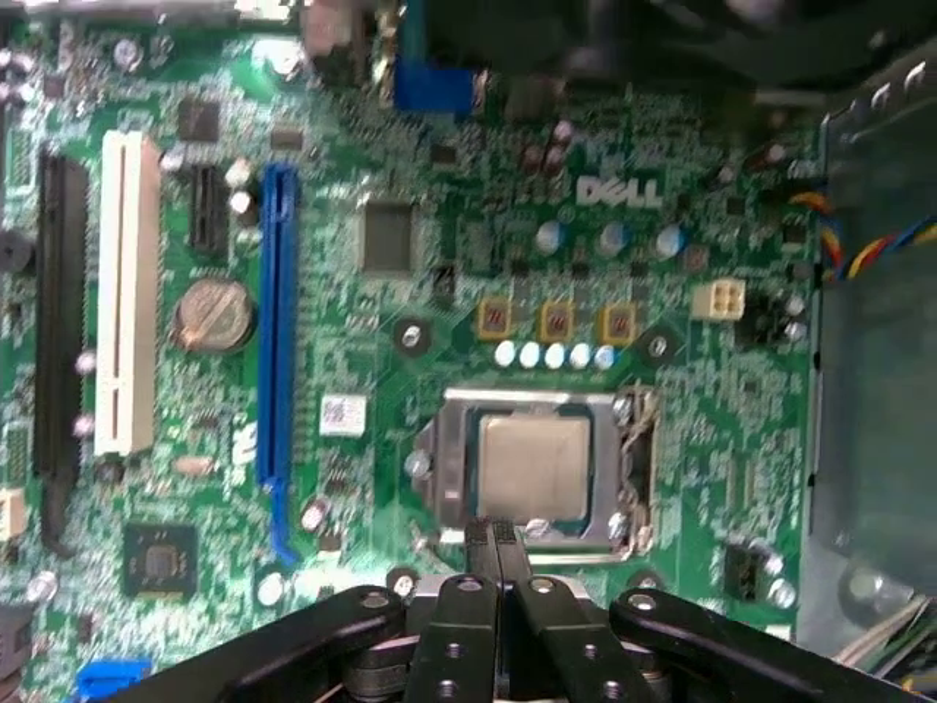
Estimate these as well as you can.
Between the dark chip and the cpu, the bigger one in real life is the cpu.
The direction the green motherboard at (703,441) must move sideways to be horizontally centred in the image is left.
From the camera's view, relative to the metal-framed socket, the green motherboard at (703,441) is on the right.
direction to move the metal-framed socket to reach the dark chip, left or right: left
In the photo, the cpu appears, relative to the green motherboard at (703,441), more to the left.
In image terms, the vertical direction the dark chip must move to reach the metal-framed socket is down.
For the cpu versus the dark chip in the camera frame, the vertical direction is down.
